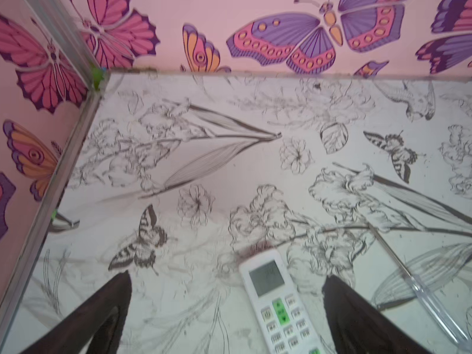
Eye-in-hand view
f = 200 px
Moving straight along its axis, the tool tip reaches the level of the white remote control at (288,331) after 5.9 cm.
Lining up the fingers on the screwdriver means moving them 26.6 cm to the right and 16.8 cm down.
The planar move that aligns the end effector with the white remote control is 7.0 cm to the right and 15.2 cm down.
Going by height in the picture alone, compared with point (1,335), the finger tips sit higher.
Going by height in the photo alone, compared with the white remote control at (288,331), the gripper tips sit higher.
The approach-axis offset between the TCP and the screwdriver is 5.7 cm.
